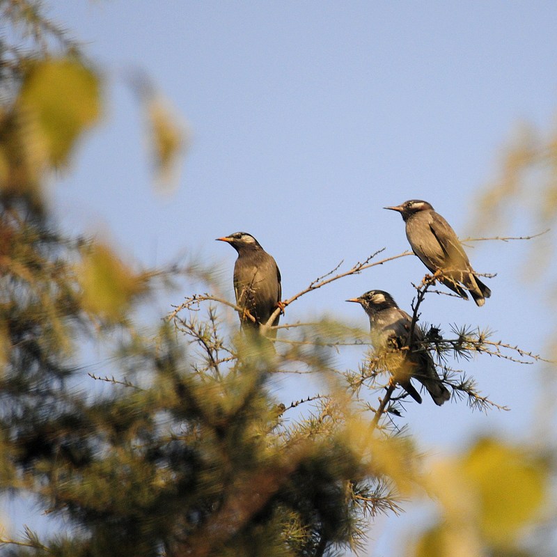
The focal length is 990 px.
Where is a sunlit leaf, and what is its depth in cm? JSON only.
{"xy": [505, 487], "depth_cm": 69.1}
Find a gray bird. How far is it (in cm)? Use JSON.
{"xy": [398, 346], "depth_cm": 142.9}
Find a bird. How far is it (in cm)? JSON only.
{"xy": [255, 283], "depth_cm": 164.8}
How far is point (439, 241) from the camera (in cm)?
176.6
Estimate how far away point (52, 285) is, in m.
0.869
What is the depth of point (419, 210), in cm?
184.9
